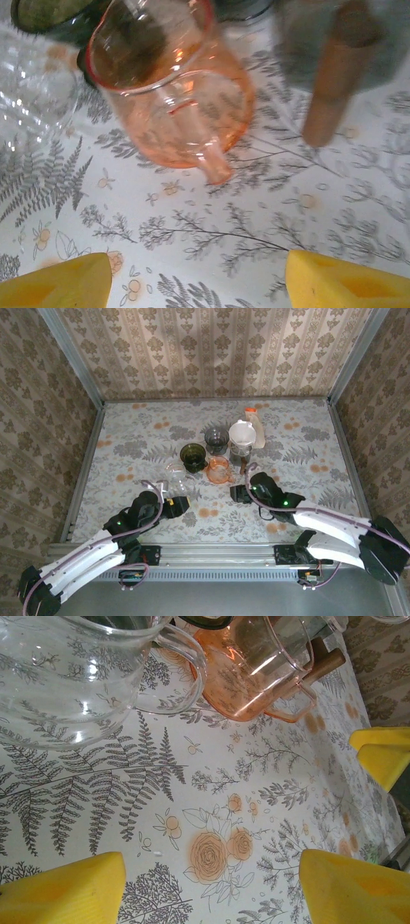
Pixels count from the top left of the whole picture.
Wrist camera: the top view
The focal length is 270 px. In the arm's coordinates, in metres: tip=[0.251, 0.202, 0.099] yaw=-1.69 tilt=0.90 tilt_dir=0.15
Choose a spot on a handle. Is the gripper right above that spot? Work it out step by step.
Handle: at (335, 82)
Spot straight below the gripper: (241, 271)
Offset right in the picture ≈ 0.061 m
Offset up in the picture ≈ 0.072 m
Picture right, in the arm's axes = (cos(yaw), sin(yaw)) = (cos(-1.69), sin(-1.69)) = (-0.119, -0.993)
Picture up, in the arm's axes = (-sin(yaw), cos(yaw)) = (0.993, -0.119)
Move = offset right * picture right + offset up * picture up = 0.061 * (-0.119, -0.993) + 0.072 * (0.993, -0.119) = (0.064, -0.069) m
New position = tip + move = (0.251, 0.202) + (0.064, -0.069) = (0.315, 0.133) m
Distance to move = sqrt(0.064^2 + (-0.069)^2) = 0.094 m
Lined up (within 0.02 m)? 0.094 >= 0.02, so no
